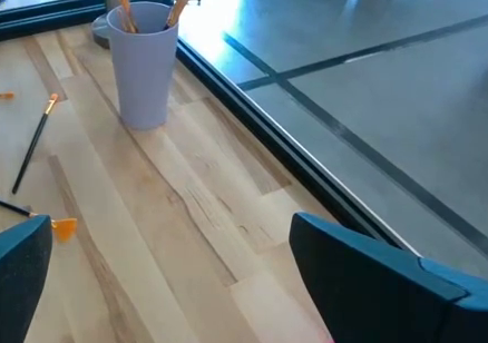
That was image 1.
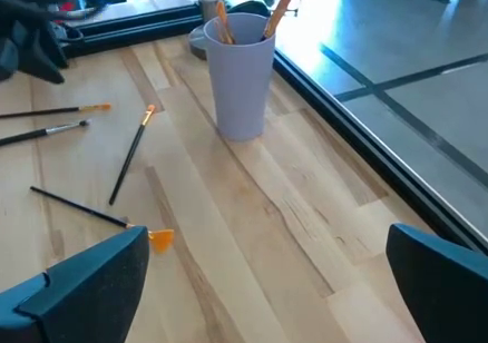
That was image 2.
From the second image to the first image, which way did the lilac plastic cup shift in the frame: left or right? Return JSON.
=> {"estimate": "left"}
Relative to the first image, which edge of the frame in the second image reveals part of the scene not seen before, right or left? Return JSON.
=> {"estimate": "left"}
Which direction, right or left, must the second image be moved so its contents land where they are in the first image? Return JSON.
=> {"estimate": "left"}
